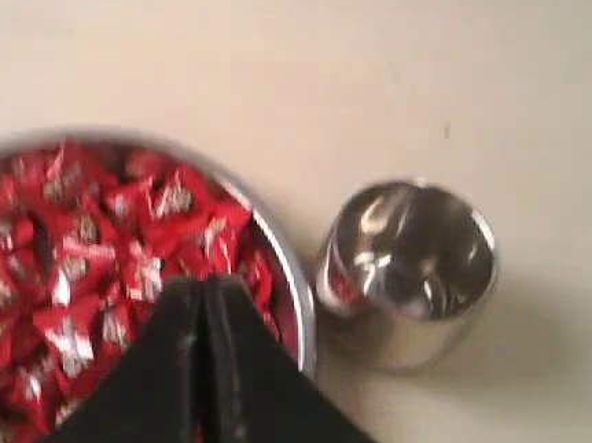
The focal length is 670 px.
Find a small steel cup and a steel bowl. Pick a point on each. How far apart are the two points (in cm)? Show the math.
Small steel cup: pixel (405, 274), depth ~ 32.7 cm
Steel bowl: pixel (296, 298), depth ~ 31.2 cm
Offset across the image ~ 5.5 cm
Depth offset = 32.7 - 31.2 = 1.5 cm
Straight-line distance = sqrt(offset across the image**2 + depth offset**2) = sqrt(5.5**2 + 1.5**2) = 5.7 cm
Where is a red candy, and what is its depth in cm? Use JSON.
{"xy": [8, 288], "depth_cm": 32.7}
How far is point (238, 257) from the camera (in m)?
0.339
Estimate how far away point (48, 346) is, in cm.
31.0
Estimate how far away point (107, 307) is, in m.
0.319
